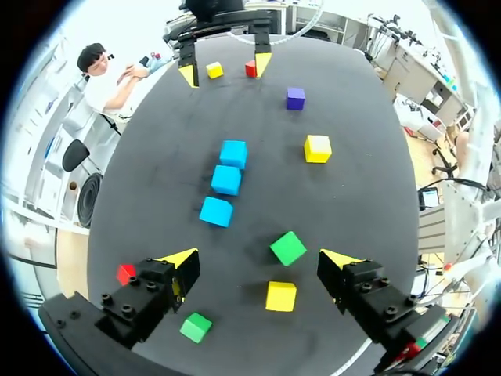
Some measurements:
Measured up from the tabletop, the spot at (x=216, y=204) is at 2.9 centimetres.
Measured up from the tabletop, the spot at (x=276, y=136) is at 0.0 centimetres.
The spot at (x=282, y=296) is 3.0 centimetres above the tabletop.
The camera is 21.8 centimetres above the tabletop.
